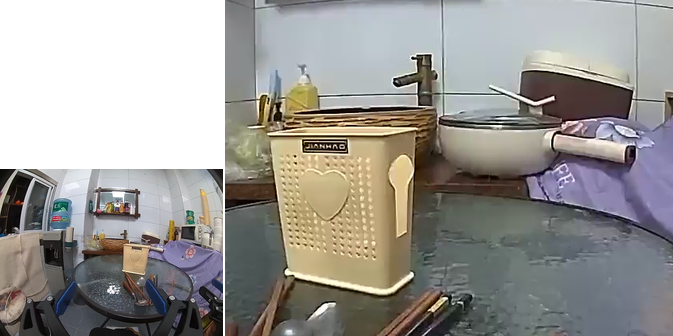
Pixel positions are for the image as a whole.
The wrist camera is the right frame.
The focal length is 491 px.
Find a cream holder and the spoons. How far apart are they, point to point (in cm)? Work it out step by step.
Cream holder: pixel (346, 210), depth: about 46.7 cm
Spoons: pixel (325, 333), depth: about 36.8 cm
Gap in the image plane: about 9.4 cm
Depth gap = 46.7 - 36.8 = 9.9 cm
Straight-line distance = sqrt(gap in the image plane^2 + depth gap^2) = sqrt(9.4^2 + 9.9^2) = 13.7 cm
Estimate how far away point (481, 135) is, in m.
1.00
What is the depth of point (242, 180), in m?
1.12
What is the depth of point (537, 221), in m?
0.72
